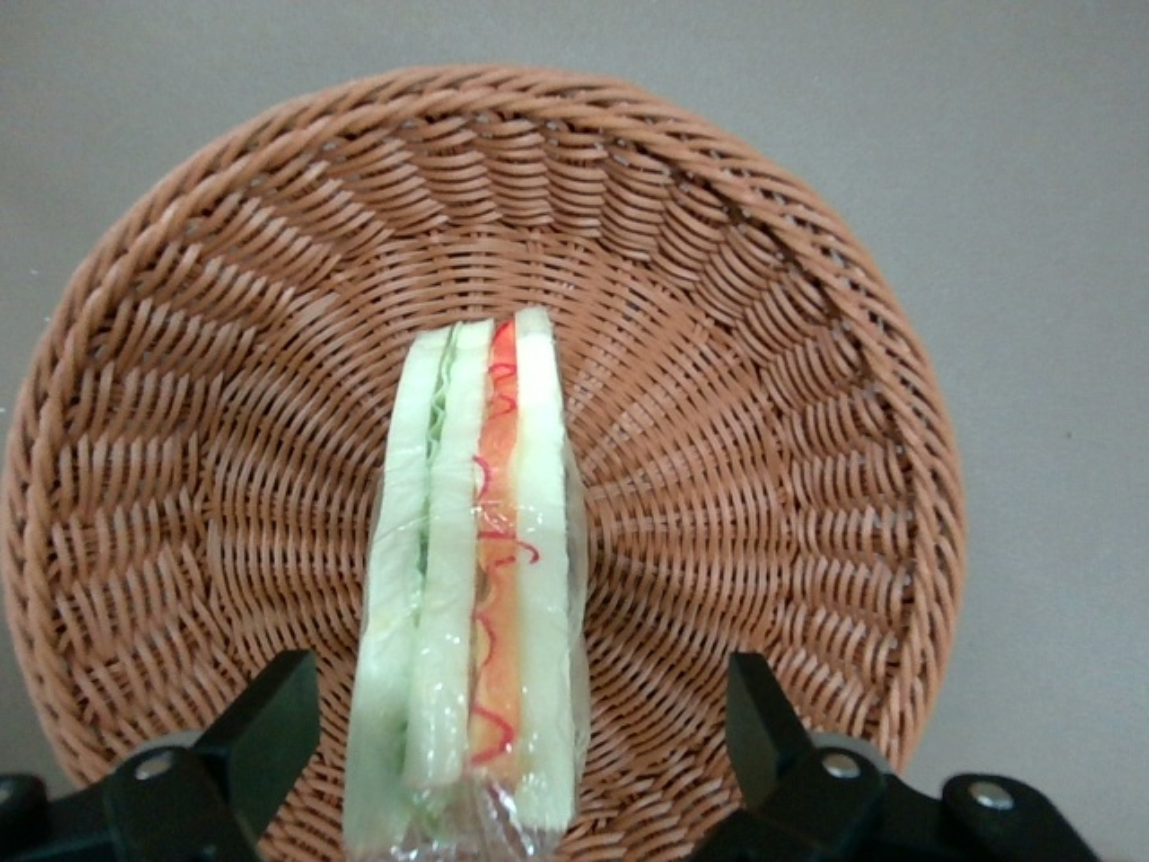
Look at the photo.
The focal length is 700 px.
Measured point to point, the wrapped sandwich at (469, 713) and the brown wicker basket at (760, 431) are 5.9 in apart.
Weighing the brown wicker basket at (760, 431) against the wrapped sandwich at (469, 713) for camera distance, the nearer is the wrapped sandwich.
